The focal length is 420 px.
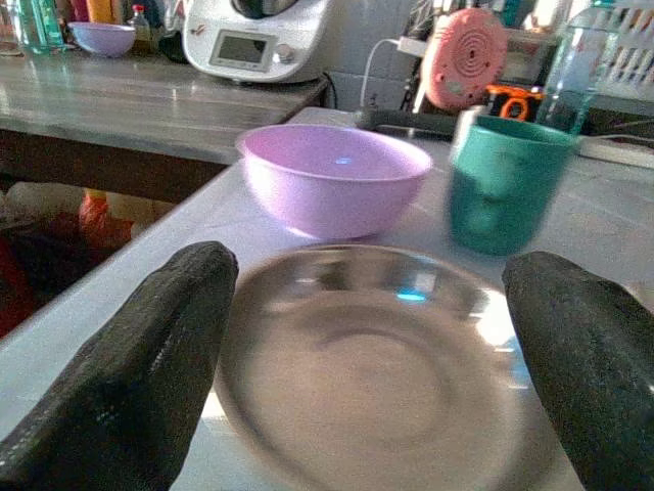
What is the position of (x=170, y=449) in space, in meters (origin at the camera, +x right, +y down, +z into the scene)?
(-0.025, 0.034, 0.067)

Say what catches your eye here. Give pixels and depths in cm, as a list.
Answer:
- steel plate (368,358): 20.7 cm

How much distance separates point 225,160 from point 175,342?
0.424 m

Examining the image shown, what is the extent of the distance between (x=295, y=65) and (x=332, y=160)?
18.69 inches

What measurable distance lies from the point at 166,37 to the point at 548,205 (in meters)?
0.929

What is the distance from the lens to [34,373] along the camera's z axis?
0.175m

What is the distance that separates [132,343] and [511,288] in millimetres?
82

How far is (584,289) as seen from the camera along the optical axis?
0.075m

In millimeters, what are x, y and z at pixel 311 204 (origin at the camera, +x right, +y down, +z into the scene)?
(-9, -23, 258)

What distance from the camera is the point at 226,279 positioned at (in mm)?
92

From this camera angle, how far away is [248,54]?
761 millimetres

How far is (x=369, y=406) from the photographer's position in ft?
0.601

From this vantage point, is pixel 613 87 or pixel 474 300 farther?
pixel 613 87

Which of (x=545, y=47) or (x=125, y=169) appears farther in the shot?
(x=545, y=47)

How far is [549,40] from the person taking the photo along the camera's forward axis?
24.65 inches

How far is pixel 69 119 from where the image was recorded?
49.9 centimetres

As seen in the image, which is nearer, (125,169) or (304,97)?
(125,169)

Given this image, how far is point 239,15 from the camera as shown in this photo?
0.779m
